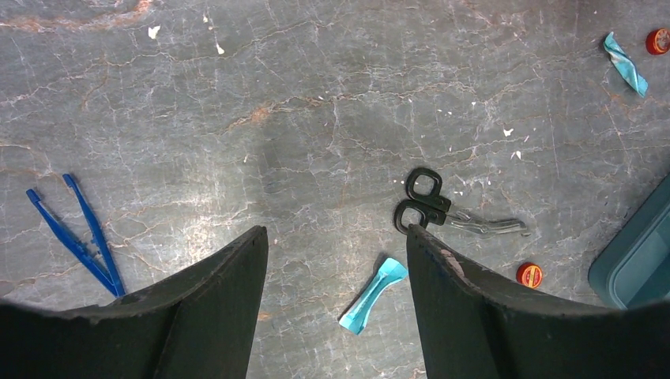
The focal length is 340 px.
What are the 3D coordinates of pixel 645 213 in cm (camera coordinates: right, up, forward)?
(32.7, -2.5, 36.3)

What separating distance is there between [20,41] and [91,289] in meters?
0.18

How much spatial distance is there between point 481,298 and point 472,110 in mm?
278

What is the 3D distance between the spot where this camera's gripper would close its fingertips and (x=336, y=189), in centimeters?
14.5

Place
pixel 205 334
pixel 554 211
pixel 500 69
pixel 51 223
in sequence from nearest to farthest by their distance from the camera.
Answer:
pixel 205 334 → pixel 51 223 → pixel 500 69 → pixel 554 211

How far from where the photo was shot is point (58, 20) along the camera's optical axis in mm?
236

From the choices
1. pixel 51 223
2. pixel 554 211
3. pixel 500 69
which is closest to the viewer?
pixel 51 223

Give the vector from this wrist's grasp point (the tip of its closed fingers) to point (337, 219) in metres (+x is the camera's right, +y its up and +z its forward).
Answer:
(-0.001, -0.006, 0.146)

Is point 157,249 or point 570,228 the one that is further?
point 570,228

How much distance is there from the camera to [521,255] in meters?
0.34

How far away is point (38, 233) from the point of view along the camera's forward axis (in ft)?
0.80

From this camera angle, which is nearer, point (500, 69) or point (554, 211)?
point (500, 69)

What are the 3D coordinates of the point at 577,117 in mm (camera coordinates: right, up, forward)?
(241, 75, 344)

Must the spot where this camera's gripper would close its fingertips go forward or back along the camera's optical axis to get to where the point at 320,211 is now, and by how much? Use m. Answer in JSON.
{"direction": "forward", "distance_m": 0.142}

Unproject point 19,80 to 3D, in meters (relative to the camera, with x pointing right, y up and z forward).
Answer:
(-0.222, 0.076, 0.234)

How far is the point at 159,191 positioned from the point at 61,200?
0.219 feet

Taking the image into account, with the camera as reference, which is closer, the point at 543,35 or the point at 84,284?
the point at 84,284

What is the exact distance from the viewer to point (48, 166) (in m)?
0.24

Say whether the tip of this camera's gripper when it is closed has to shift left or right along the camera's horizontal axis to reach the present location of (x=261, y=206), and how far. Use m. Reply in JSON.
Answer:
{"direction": "left", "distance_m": 0.062}

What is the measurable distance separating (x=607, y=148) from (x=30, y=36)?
515 millimetres

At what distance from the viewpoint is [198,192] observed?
0.27 metres

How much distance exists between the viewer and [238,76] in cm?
26.7

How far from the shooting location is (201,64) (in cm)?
26.0

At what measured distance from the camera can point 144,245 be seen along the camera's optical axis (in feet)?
0.86

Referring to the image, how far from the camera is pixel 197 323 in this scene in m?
0.07

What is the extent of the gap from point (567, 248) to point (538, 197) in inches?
2.71

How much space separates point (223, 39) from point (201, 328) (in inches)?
9.58
